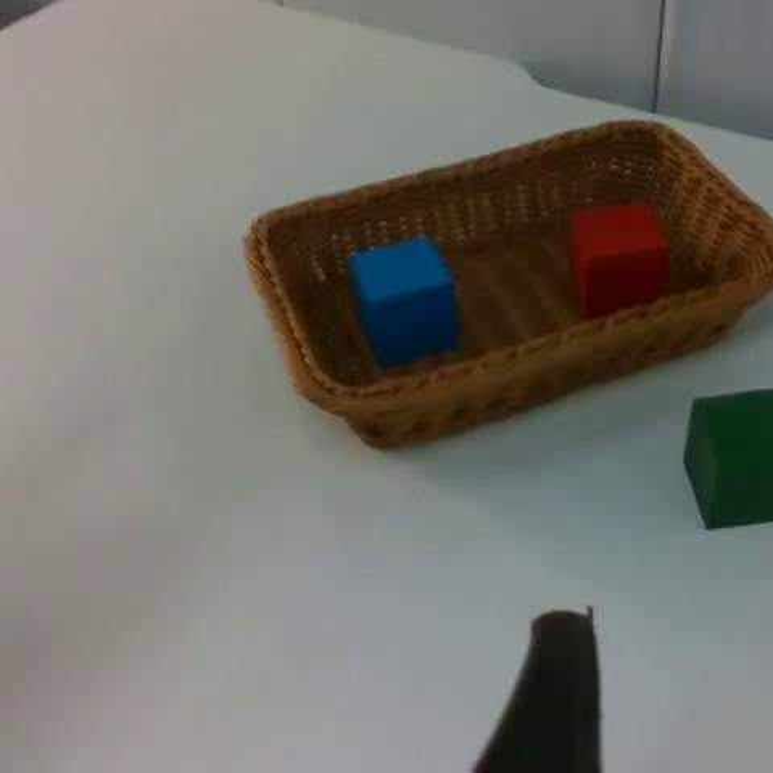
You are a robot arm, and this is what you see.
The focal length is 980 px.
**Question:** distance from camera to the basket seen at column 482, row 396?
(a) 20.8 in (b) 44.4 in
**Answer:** a

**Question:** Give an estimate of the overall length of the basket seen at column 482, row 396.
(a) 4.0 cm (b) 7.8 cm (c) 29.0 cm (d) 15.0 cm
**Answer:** c

